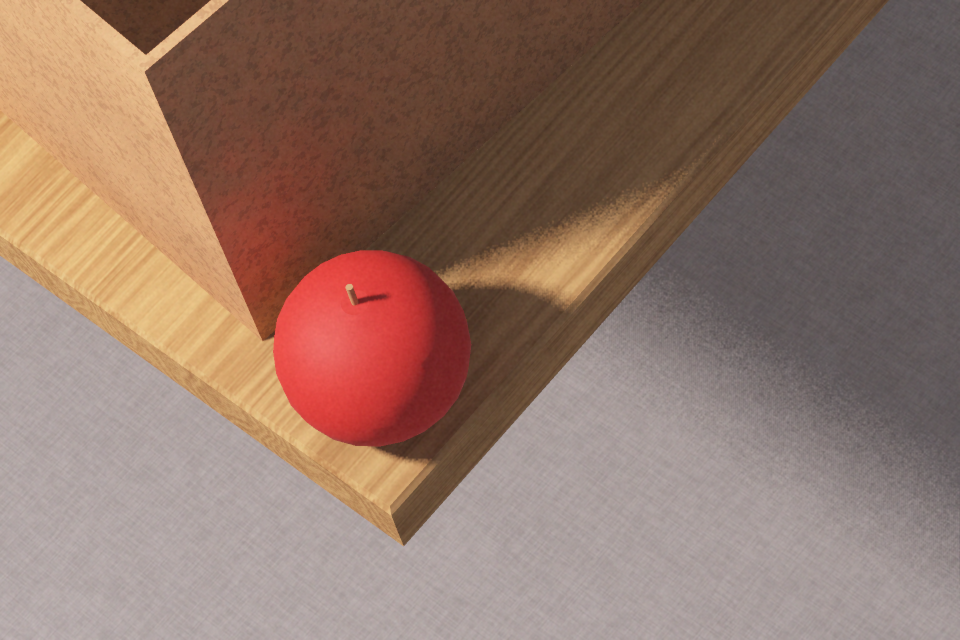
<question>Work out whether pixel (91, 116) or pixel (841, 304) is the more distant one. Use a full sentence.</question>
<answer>In terms of distance to the camera, between pixel (91, 116) and pixel (841, 304) the larger belongs to pixel (841, 304).</answer>
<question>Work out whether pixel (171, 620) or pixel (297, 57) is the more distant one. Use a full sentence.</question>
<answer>In terms of distance to the camera, between pixel (171, 620) and pixel (297, 57) the larger belongs to pixel (171, 620).</answer>
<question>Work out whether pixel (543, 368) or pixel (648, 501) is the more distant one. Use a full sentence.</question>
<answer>In terms of distance to the camera, between pixel (543, 368) and pixel (648, 501) the larger belongs to pixel (648, 501).</answer>
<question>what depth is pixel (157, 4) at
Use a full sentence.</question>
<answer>Measured from the camera, pixel (157, 4) is 111.9 cm away.</answer>
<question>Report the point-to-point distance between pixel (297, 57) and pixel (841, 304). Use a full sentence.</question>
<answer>Going straight from pixel (297, 57) to pixel (841, 304) covers 86.8 cm.</answer>
